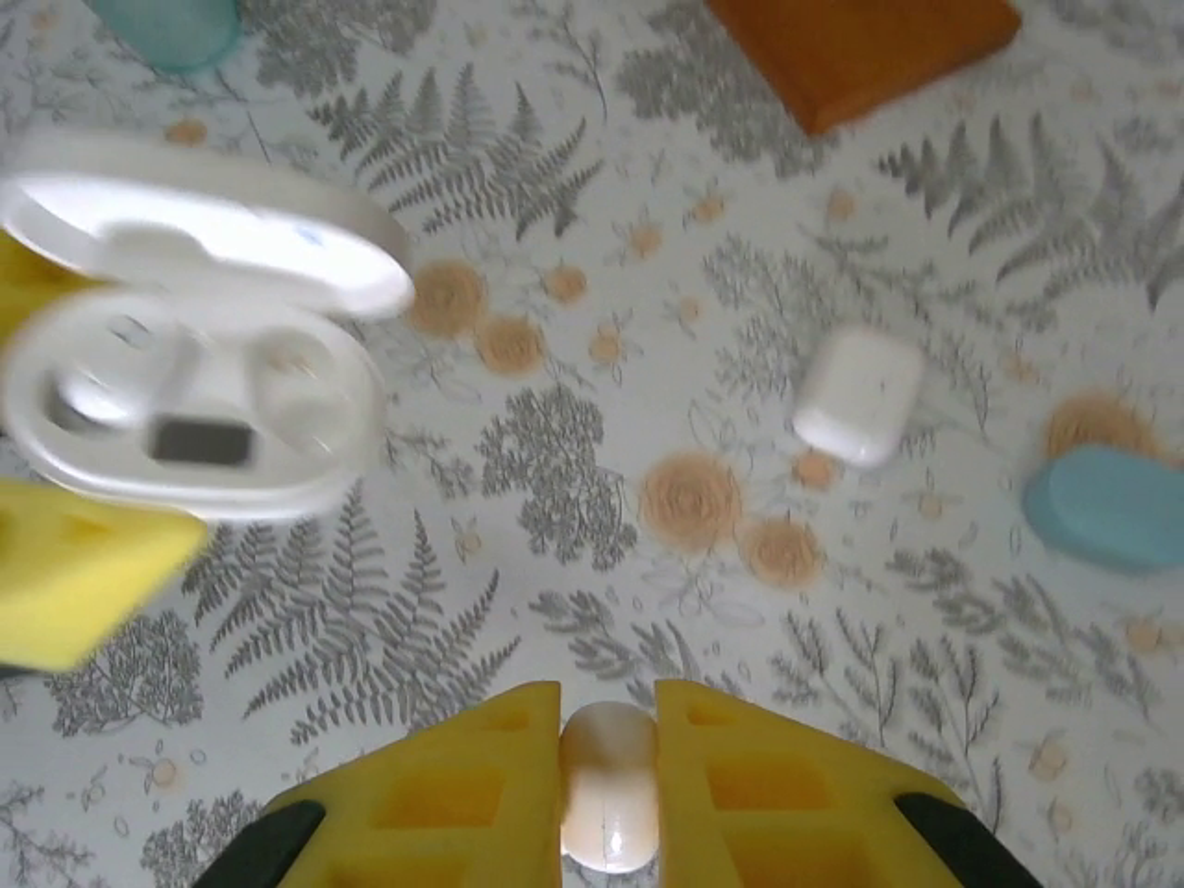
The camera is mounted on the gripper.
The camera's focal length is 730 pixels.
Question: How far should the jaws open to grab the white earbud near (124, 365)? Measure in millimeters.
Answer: About 20 millimetres

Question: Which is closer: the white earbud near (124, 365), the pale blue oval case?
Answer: The white earbud

